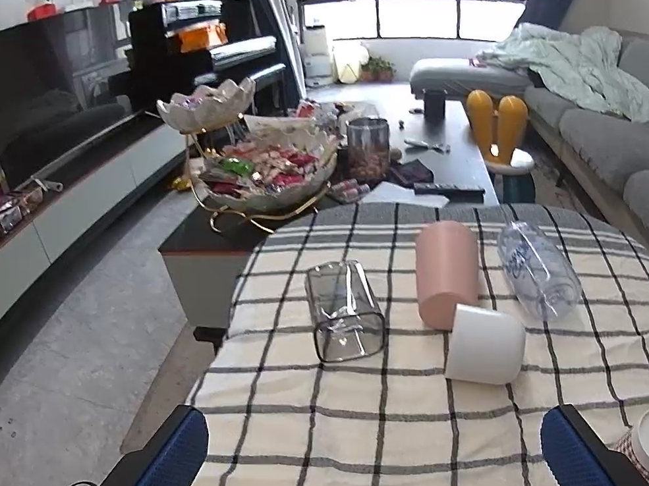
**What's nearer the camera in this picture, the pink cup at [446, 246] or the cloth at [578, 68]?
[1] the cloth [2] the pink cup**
[2] the pink cup

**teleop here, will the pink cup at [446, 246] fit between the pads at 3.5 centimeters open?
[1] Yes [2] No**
[2] No

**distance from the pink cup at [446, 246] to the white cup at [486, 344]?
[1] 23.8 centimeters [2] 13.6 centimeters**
[2] 13.6 centimeters

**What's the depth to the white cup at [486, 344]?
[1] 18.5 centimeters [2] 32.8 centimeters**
[2] 32.8 centimeters

